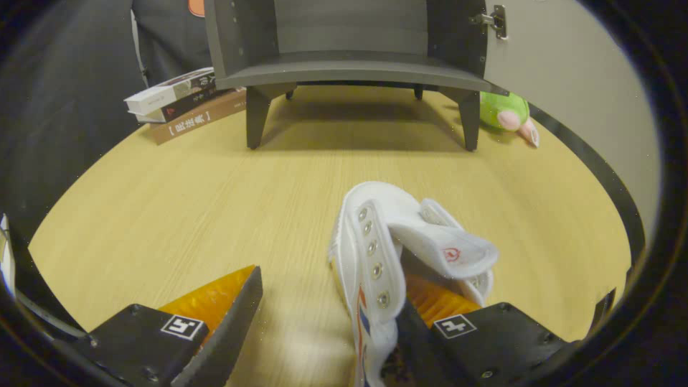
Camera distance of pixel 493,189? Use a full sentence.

From the lens, pixel 493,189 is about 0.27 meters away.

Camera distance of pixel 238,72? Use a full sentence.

From the lens, pixel 238,72 is about 0.24 meters away.

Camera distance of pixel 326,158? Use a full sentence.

From the lens, pixel 326,158 is about 0.31 meters away.

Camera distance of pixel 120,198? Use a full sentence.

From the lens, pixel 120,198 is about 0.21 meters away.

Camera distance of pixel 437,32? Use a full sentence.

From the lens, pixel 437,32 is about 0.34 meters away.

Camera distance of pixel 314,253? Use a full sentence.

From the lens, pixel 314,253 is about 0.19 meters away.

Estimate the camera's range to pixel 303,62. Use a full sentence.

Looking through the camera, pixel 303,62 is about 0.28 meters away.

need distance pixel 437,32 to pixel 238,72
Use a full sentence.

The direct distance between pixel 437,32 and pixel 238,72 works out to 0.42 meters.

